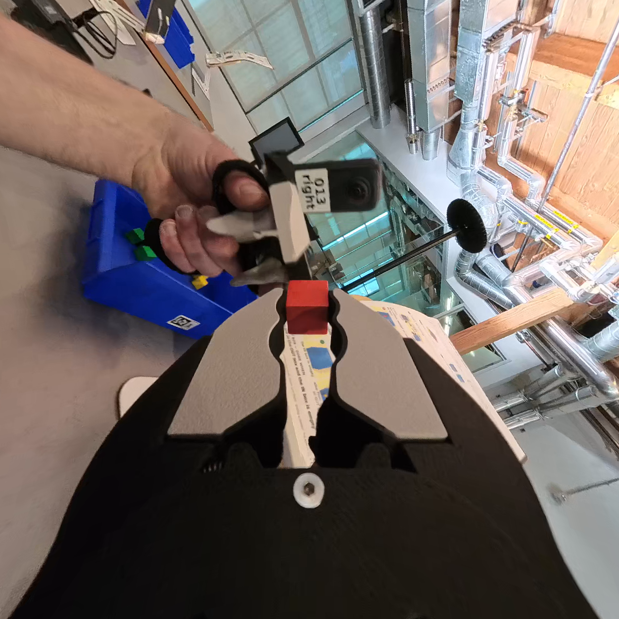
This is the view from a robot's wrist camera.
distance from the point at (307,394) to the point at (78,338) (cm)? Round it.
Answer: 26
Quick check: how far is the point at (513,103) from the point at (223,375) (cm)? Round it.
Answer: 358
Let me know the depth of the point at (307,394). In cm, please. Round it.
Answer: 30
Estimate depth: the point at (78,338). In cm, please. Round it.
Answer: 29
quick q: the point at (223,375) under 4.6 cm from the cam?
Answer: Nope
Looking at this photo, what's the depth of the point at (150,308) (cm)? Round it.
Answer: 36
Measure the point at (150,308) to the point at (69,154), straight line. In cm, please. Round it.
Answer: 20
